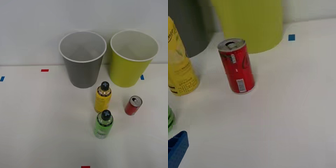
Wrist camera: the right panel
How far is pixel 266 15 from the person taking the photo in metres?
0.489

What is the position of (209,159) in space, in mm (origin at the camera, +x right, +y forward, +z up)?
(-64, 326, -115)

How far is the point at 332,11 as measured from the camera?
2.048ft

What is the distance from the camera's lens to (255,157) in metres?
0.312

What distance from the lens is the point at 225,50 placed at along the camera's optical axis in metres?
0.373

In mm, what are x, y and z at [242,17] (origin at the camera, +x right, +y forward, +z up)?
(-22, 484, 157)

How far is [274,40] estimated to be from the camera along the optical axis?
549mm

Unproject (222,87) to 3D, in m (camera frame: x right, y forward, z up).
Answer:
(-0.063, 0.459, -0.008)

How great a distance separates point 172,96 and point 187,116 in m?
0.087

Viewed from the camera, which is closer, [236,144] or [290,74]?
[236,144]

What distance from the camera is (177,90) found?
1.496 ft

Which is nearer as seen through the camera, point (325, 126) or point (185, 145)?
point (185, 145)

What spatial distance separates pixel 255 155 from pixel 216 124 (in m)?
0.101

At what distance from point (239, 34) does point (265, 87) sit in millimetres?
168

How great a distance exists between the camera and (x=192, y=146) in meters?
0.352

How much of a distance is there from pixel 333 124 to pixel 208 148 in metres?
0.205

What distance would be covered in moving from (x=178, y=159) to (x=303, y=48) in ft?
1.468

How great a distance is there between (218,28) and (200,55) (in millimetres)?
153

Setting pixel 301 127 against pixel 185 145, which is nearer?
pixel 185 145

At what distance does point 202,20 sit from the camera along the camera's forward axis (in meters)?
0.604

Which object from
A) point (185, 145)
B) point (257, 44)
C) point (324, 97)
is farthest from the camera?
point (257, 44)

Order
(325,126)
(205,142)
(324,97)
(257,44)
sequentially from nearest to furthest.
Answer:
(325,126)
(205,142)
(324,97)
(257,44)

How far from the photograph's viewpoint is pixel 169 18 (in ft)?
1.283
